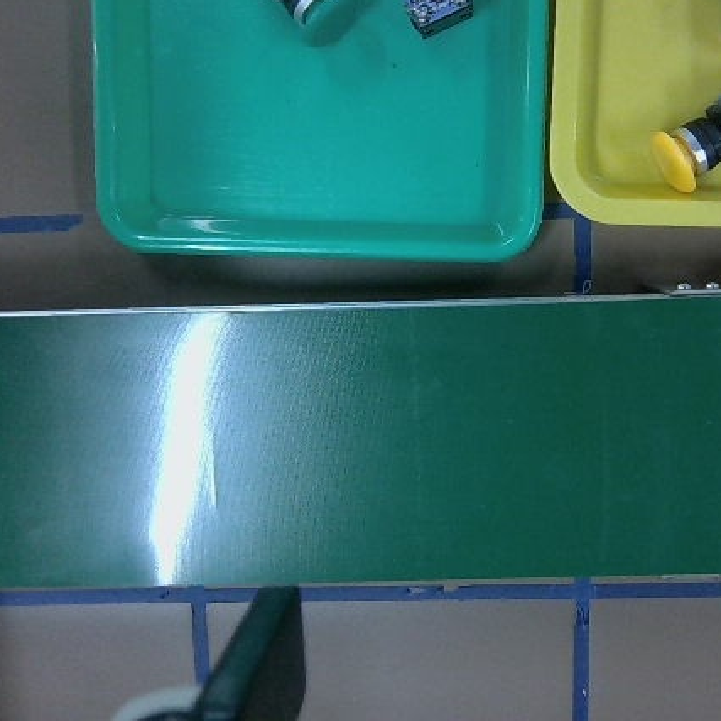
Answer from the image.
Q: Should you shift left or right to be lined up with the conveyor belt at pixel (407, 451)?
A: Easy: left.
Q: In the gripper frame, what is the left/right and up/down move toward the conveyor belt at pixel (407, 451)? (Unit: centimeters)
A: Go 4.9cm to the left and 4.1cm down.
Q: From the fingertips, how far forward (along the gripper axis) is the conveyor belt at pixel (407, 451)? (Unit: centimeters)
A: I'd say 24.8cm.
